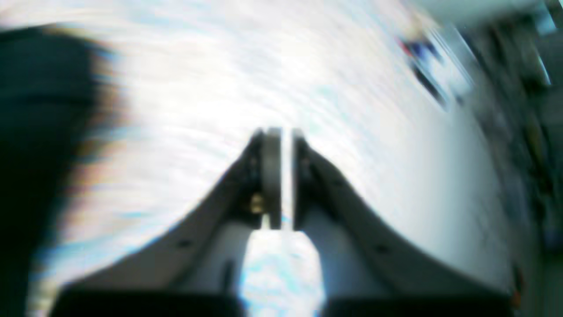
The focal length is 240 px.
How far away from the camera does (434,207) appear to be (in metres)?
0.511

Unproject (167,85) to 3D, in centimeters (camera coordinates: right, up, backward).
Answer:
(-11.2, 7.2, -23.6)

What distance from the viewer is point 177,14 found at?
9.87 inches

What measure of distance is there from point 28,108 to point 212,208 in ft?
0.643

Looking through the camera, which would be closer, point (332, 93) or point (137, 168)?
point (137, 168)

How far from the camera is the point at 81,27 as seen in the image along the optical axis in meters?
0.202

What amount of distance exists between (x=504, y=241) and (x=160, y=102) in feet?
3.359

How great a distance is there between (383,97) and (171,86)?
37.1 centimetres

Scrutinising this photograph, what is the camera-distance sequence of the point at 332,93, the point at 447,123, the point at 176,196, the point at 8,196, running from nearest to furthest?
the point at 8,196
the point at 176,196
the point at 332,93
the point at 447,123

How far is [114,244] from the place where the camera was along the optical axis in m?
0.196

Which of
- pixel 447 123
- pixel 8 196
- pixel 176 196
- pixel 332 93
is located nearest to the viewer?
pixel 8 196

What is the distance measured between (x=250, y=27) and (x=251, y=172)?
27.2cm

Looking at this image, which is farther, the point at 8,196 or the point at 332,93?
the point at 332,93

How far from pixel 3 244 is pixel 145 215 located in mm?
85

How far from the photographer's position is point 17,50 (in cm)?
17.1

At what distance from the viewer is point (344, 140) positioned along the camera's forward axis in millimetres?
372

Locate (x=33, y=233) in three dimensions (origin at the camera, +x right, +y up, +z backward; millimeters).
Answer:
(-174, -53, -167)

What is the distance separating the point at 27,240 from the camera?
0.538ft

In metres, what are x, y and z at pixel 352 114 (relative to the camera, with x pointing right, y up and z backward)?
(0.115, 0.072, -0.393)

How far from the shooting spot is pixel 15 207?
160 mm

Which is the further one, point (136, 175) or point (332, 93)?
point (332, 93)

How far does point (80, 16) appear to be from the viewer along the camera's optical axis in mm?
203
